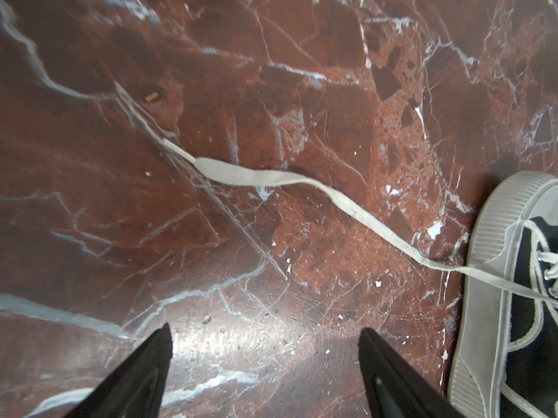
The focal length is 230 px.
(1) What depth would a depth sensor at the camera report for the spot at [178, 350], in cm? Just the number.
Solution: 13.1
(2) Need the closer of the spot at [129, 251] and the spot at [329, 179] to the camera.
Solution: spot at [129, 251]
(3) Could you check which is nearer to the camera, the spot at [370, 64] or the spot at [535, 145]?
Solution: spot at [370, 64]
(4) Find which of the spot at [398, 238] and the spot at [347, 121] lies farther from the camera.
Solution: spot at [398, 238]
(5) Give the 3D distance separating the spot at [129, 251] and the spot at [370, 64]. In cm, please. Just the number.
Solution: 19.9
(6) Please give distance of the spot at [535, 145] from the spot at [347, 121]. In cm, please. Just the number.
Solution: 28.3
